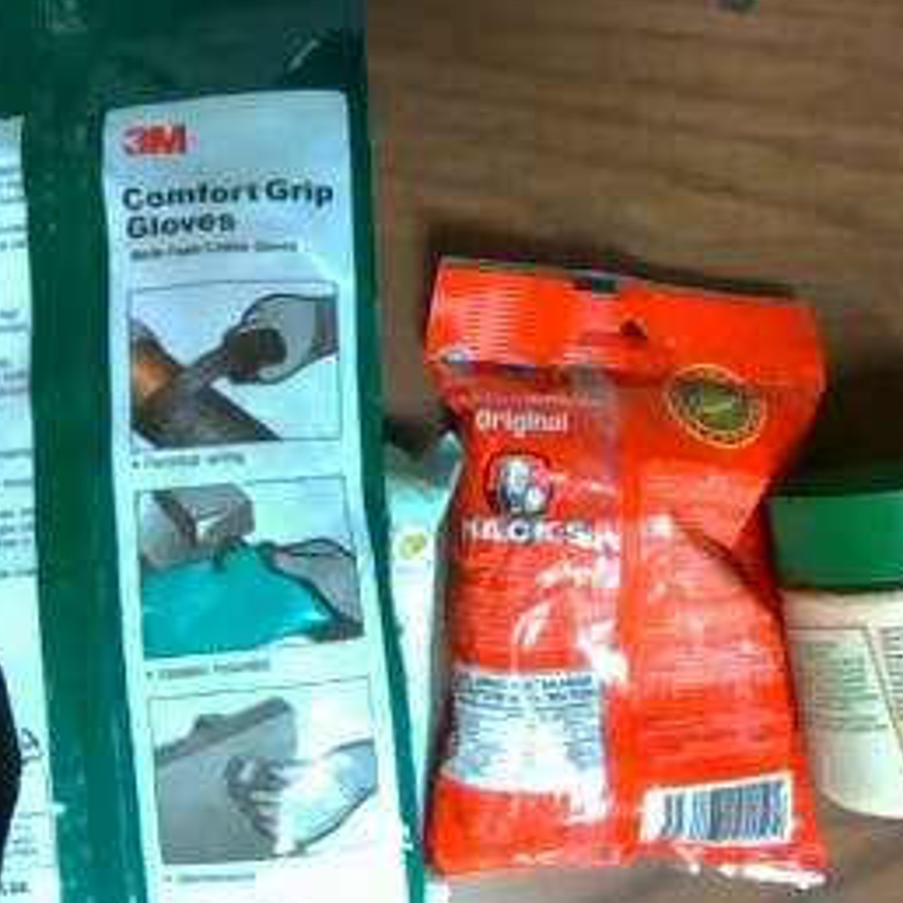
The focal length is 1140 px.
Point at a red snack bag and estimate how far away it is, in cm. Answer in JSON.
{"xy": [624, 565], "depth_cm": 29.0}
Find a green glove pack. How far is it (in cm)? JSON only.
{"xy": [117, 425], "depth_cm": 26.7}
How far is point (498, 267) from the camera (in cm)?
30.5
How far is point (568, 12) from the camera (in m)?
0.339
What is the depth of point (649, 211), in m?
0.339
